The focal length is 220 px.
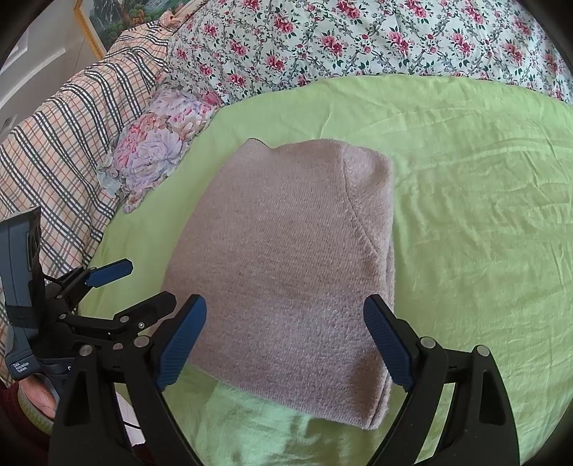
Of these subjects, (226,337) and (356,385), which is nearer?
(356,385)

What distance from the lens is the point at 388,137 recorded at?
285 mm

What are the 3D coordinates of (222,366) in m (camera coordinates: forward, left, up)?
(0.152, 0.050, -0.099)

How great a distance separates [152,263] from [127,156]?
39.5 cm

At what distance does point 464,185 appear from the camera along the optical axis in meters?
0.19

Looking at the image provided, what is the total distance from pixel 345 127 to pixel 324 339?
32.4 centimetres

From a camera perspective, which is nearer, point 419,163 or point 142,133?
point 419,163

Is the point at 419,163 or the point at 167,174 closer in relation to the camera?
the point at 419,163

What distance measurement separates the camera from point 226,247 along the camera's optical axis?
0.21 metres

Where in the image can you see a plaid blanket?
(54, 161)

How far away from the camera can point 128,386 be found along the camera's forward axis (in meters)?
0.04

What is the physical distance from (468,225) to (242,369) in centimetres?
24.2

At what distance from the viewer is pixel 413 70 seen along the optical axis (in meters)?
0.29

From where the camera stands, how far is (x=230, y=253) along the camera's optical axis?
0.20m

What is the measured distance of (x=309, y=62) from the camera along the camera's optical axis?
0.38m

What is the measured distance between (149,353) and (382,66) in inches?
21.19

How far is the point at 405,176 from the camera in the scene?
24.6 cm

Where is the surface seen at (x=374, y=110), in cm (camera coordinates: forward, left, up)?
(31.6, -15.3, 22.4)
